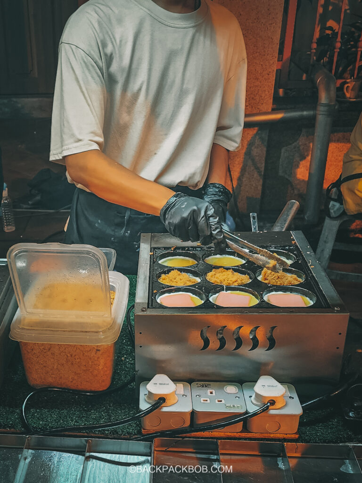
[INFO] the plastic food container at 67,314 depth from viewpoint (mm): 1167
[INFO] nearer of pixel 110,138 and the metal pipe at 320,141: pixel 110,138
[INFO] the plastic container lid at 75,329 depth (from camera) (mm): 1150
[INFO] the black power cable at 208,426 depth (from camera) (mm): 1095
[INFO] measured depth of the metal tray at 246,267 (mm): 1345
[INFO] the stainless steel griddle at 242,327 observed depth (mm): 1141
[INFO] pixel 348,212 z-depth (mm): 2564
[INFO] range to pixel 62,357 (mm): 1168
